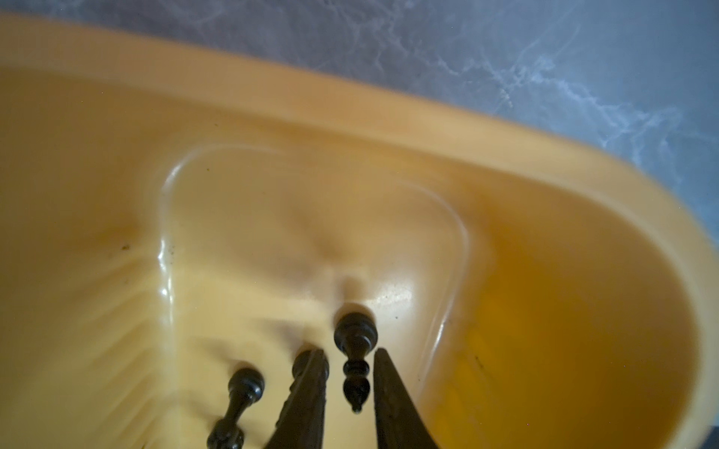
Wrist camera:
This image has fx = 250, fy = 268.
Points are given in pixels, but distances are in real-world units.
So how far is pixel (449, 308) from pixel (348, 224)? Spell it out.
Six centimetres

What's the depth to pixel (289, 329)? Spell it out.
Twelve centimetres

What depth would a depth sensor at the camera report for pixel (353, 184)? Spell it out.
Ten centimetres

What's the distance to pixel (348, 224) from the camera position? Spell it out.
Ten centimetres

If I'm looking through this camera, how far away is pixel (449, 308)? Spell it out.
Eleven centimetres

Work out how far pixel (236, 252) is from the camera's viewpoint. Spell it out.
Eleven centimetres

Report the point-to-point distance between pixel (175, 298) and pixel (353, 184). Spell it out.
Ten centimetres

